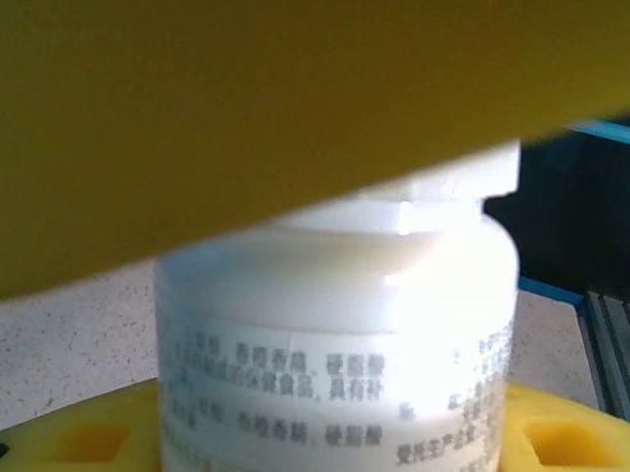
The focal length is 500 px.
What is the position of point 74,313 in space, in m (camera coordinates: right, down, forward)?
(-0.219, 0.070, 0.455)

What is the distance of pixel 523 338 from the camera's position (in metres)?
0.535

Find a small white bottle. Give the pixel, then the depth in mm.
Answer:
(330, 342), 50 mm

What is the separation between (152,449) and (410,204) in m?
0.048

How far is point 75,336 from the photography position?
0.431 m

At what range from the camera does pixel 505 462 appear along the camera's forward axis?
6.5 cm

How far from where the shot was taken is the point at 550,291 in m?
0.647

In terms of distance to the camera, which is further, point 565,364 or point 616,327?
point 616,327

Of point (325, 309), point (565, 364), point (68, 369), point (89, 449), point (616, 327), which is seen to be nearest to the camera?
point (325, 309)

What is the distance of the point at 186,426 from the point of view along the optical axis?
58mm

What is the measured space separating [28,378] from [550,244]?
1.956ft

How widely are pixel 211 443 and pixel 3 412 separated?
37.9cm

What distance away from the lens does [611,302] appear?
629 mm

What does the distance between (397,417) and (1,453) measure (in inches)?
2.07

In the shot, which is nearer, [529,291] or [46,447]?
[46,447]

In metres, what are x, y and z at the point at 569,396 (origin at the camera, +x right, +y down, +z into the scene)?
(0.238, 0.150, 0.467)

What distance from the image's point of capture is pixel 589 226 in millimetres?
618

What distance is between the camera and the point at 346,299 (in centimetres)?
4.9
